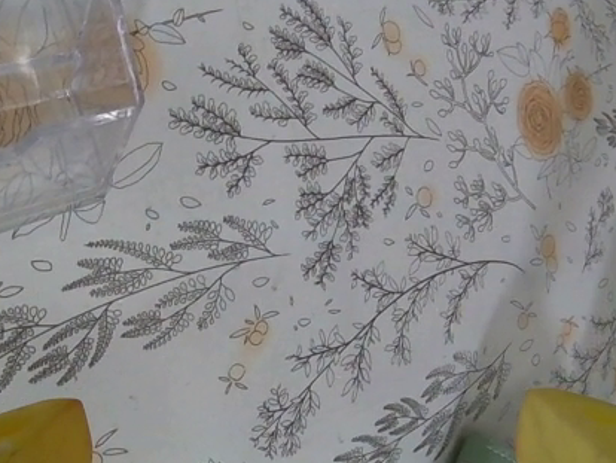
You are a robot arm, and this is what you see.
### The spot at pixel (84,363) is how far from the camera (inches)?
6.4 in

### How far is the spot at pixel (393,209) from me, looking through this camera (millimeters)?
235 mm

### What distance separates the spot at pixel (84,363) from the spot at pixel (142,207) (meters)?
0.048 m

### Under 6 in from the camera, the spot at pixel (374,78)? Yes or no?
no

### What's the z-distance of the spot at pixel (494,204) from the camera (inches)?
10.8 in

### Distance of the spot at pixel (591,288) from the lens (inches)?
12.8 in

